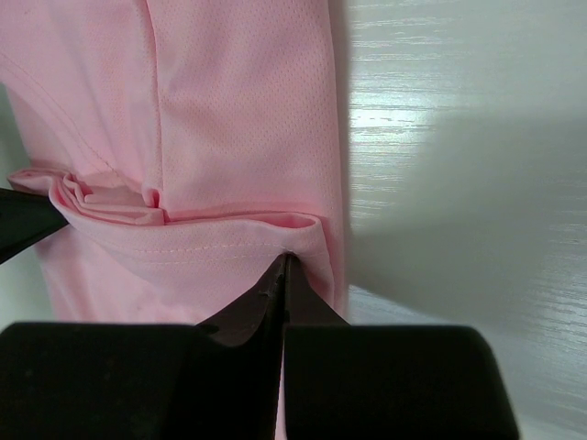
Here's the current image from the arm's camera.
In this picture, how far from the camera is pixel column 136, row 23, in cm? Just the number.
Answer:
14.2
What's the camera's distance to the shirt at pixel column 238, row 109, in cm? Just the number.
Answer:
13.2
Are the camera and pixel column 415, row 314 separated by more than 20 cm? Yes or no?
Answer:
No.
